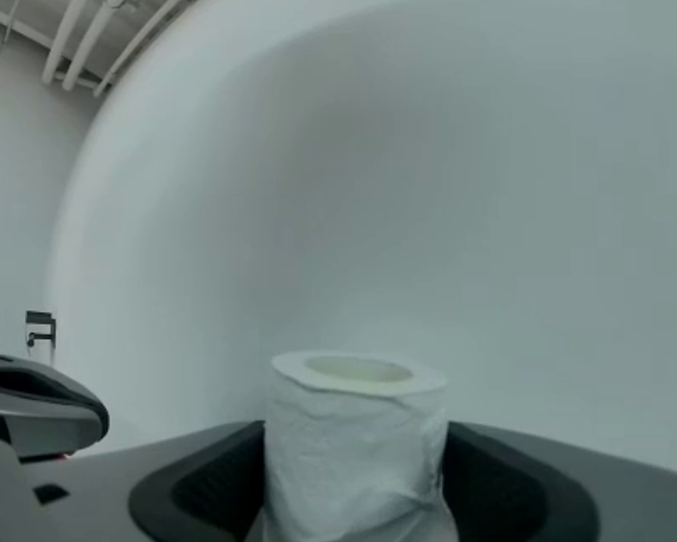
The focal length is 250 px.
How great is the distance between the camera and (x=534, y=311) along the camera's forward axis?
0.10m

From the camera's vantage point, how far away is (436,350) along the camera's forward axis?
0.369 ft

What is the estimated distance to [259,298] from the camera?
0.17 m

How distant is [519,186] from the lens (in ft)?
0.36

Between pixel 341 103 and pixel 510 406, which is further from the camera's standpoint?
pixel 341 103

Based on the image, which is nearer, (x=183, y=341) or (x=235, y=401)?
(x=235, y=401)

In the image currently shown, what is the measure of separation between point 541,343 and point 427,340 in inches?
2.10

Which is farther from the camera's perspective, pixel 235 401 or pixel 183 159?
pixel 183 159

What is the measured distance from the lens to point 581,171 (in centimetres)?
9.6

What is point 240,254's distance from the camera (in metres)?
0.19

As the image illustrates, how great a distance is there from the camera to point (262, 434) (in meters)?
0.07

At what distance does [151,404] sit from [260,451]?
0.786ft

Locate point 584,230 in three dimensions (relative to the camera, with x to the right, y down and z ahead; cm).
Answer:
(11.7, -2.3, 9.2)

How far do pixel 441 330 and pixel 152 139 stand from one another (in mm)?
472

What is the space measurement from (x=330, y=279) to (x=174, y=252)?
0.600 feet

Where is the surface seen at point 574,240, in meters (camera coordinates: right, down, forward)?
(0.111, -0.017, 0.093)

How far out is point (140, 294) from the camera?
0.26 meters
